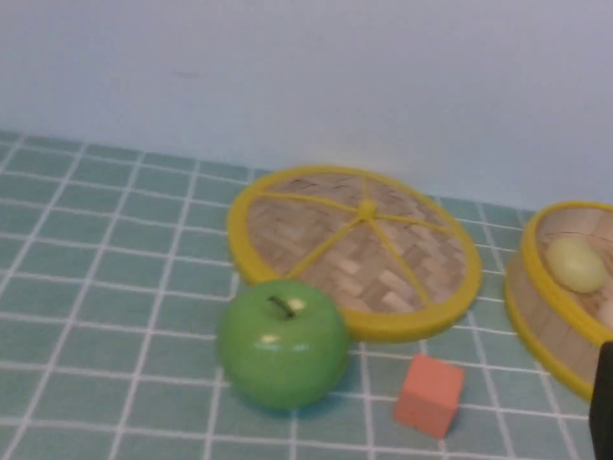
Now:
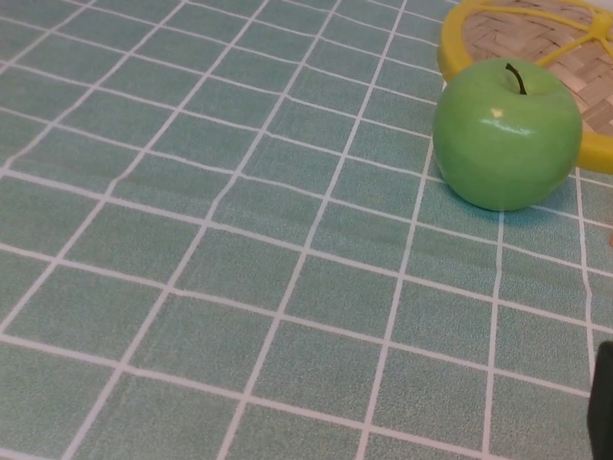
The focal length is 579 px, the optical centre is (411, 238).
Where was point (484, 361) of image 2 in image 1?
out of view
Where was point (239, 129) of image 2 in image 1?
[25, 369]
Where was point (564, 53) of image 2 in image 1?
[338, 239]
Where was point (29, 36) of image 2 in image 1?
out of view
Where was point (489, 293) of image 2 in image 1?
out of view
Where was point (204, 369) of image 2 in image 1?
out of view
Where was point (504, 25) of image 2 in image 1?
[288, 212]
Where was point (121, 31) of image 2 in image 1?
out of view
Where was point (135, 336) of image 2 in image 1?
out of view
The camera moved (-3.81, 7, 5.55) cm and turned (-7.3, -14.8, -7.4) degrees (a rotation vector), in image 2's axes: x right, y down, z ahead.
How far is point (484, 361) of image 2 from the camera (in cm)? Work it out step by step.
In image 1: out of view, so can't triangulate
Depth by eye ≈ 25.8 cm
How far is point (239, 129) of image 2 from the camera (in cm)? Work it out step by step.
In image 1: (25, 369)
Lens distortion: small
With the camera's turn undone = (25, 369) rotated by (7.3, 14.8, 7.4) degrees = (209, 247)
Parallax in y = 247 - 129 = 118 px
Pixels from centre = 247 - 238 = 9 px
Depth = (focal length × move down - pixels from centre × move ahead) / parallax = (579 × 7 - 9 × 5.55) / 118 = (4053 - 49.95) / 118 = 4003.05 / 118 = 33.9 cm
